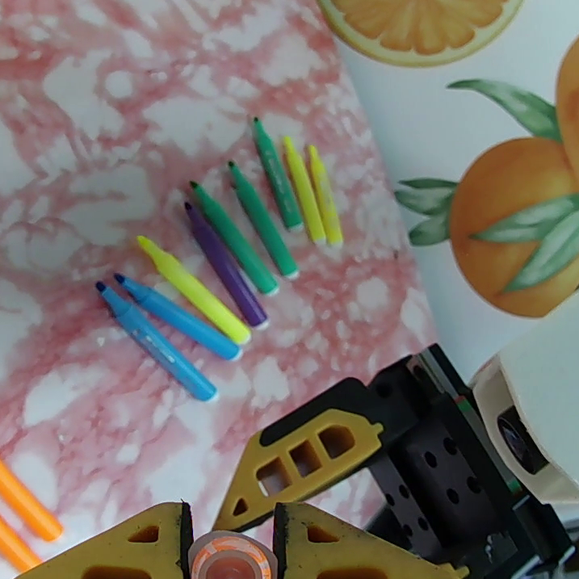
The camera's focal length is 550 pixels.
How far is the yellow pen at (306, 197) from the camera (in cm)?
58.4
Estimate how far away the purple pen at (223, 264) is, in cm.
44.8
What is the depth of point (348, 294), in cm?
60.1
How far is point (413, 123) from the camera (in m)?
0.786
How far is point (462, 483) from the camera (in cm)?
15.2
